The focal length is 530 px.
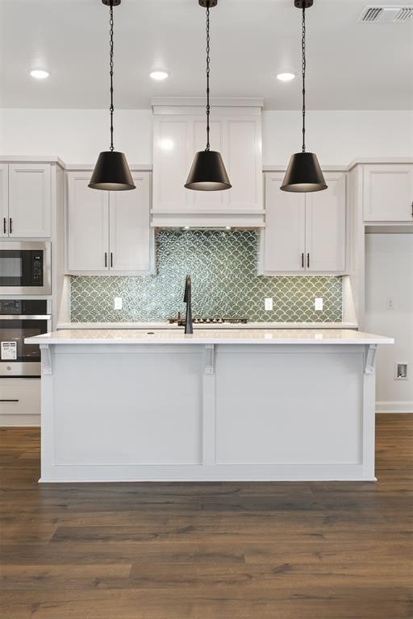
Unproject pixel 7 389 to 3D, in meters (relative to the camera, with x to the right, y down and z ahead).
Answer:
(-1.81, 0.73, 4.82)

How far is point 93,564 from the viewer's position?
2.30 m

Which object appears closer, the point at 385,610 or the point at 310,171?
the point at 385,610

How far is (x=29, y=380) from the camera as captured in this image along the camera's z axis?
4.82 m

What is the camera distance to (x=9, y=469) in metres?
3.62

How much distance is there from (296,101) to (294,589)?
171 inches

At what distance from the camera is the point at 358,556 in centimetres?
238

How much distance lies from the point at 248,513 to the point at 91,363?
4.29 ft

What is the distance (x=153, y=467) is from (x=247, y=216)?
2578 millimetres

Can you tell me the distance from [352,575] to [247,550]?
1.56 ft

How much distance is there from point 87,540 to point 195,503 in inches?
26.6

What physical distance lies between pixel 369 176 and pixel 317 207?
21.3 inches

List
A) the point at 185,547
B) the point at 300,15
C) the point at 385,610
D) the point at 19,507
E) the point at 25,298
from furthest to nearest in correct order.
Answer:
the point at 25,298, the point at 300,15, the point at 19,507, the point at 185,547, the point at 385,610

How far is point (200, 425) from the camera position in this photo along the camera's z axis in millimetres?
3326

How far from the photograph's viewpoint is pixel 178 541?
8.28 feet

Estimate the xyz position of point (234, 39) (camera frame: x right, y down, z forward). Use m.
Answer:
(0.20, -1.96, 3.84)

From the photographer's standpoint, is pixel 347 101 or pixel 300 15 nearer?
pixel 300 15

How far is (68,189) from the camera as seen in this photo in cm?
508

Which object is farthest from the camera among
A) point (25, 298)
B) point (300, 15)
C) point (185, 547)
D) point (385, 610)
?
point (25, 298)

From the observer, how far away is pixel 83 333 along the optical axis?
3574 mm

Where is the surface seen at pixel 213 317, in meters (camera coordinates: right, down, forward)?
(0.07, 0.09, 5.39)

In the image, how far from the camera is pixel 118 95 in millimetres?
4930

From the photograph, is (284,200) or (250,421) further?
(284,200)
